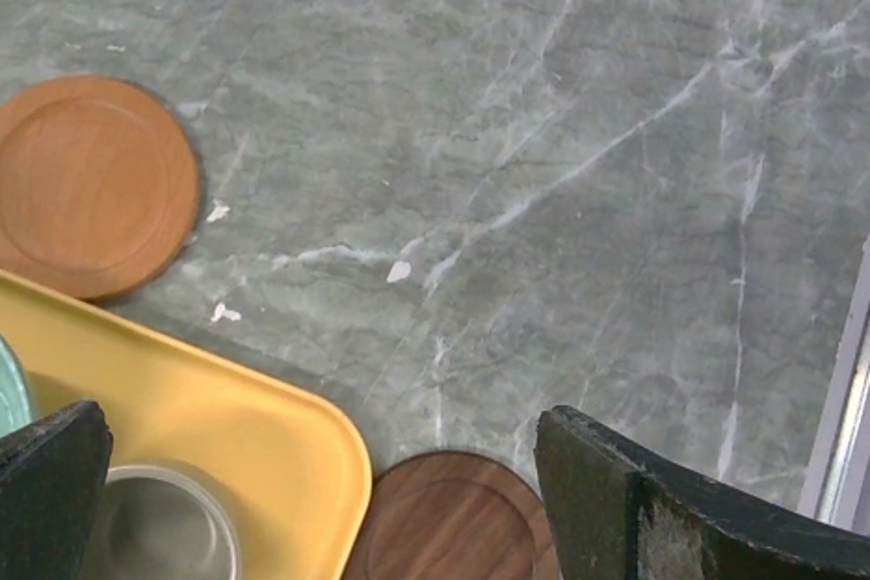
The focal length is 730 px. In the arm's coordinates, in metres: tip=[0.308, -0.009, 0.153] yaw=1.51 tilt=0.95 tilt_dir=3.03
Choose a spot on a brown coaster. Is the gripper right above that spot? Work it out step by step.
Brown coaster: at (452, 567)
Where the gripper would land: (314, 396)
Error right in the image: about 0.056 m
Error up in the image: about -0.069 m
Image right, in the arm's axes = (cos(yaw), sin(yaw)) = (cos(1.51), sin(1.51)) = (0.061, 0.998)
Image up, in the arm's axes = (-sin(yaw), cos(yaw)) = (-0.998, 0.061)
Move = error right * image right + error up * image up = 0.056 * (0.061, 0.998) + (-0.069) * (-0.998, 0.061) = (0.072, 0.052) m
Goal = tip + move = (0.308, -0.009) + (0.072, 0.052) = (0.380, 0.043) m
Length of the move = sqrt(0.072^2 + 0.052^2) = 0.089 m
Lined up (within 0.02 m)? 0.089 >= 0.02, so no
